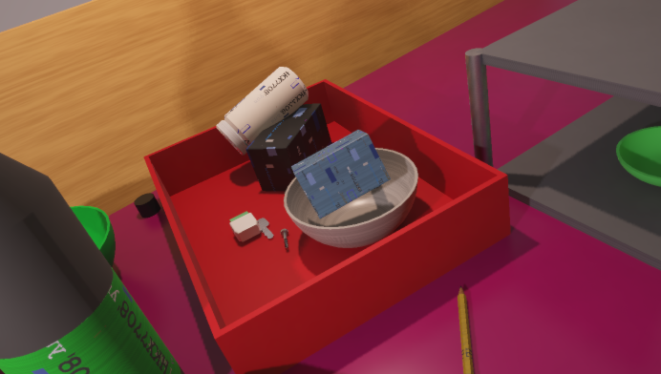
Comparing how far the pencil at (465, 342) and the box at (341, 173) are from the camera, the nearer is the pencil.
Comparing how far the spot at (419, 212) and the jar at (263, 108) are from the camera, the nearer is the spot at (419, 212).
Comparing how far the spot at (92, 347) and the spot at (342, 238) are from the camera, the nearer is the spot at (92, 347).
Comparing how far the spot at (486, 290) and the spot at (423, 11) are from the camera, the nearer is the spot at (486, 290).
Comparing how far the spot at (629, 185) and the spot at (537, 293) are from the camera, the nearer is the spot at (537, 293).
The straight-line distance between the box at (341, 173) and the pencil at (465, 342) is 204 mm.
Straight-line distance, the jar at (263, 108) to the spot at (486, 290): 386 mm.
